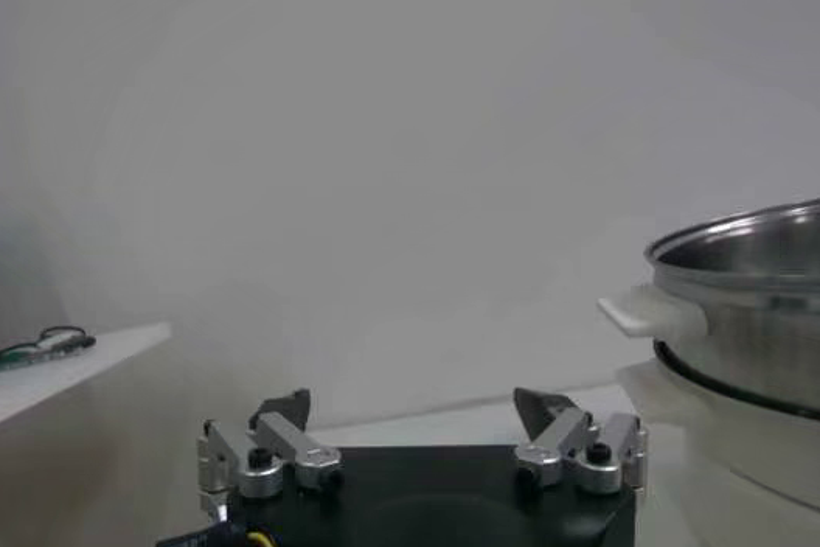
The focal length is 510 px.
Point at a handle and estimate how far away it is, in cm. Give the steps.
Position in the image: (649, 314)
Edge pixels: (603, 312), (702, 312)
Apparent size = 702 - 603 = 99 px
Actual size ≈ 6.4 cm
Distance = focal length * actual size / apparent size = 510 * 6.4 / 99 = 33.0 cm
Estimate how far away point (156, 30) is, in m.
0.69
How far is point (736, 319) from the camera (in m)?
0.28
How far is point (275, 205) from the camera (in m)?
0.70
